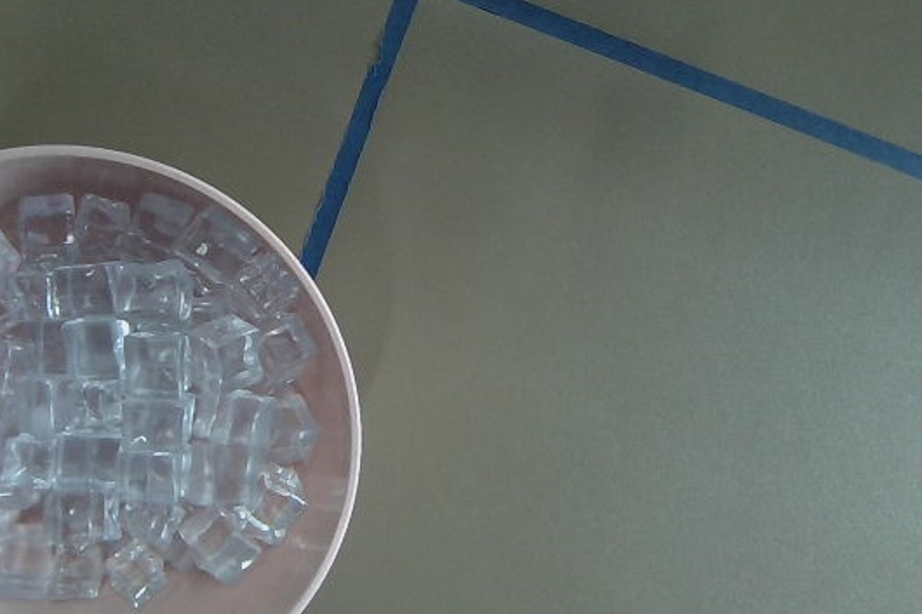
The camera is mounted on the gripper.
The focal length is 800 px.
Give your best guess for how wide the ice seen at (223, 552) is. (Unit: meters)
0.023
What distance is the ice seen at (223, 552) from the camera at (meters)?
0.327
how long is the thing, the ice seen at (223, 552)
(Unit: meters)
0.032
